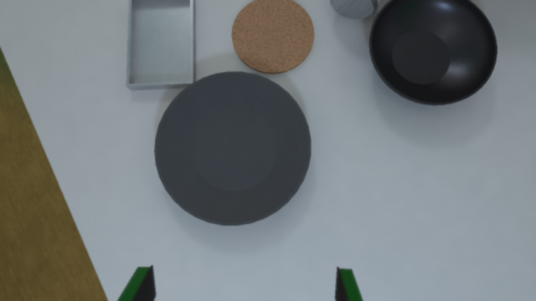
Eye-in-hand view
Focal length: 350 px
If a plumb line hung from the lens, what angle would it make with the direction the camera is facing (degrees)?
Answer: About 10 deg
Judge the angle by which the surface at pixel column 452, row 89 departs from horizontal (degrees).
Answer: About 36 deg
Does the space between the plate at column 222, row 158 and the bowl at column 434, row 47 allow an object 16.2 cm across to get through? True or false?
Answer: False
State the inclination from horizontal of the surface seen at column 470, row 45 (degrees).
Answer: About 36 deg
